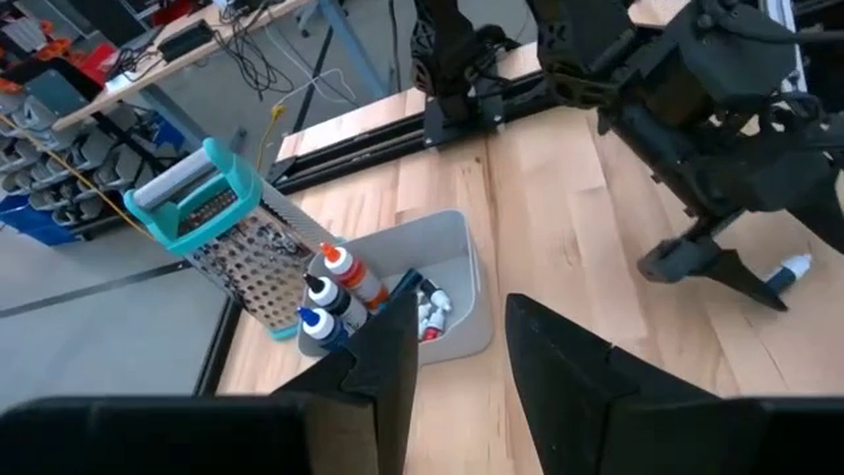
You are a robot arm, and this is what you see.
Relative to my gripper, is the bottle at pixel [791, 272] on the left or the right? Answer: right
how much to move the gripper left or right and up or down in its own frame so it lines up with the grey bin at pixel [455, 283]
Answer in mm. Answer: right: 24 millimeters; down: 160 millimeters
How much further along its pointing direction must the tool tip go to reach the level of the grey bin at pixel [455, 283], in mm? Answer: ~356 millimeters
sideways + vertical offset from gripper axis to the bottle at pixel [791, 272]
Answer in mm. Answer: right: 294 millimeters; down: 89 millimeters
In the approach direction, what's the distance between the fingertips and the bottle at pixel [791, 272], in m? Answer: ~0.227 meters
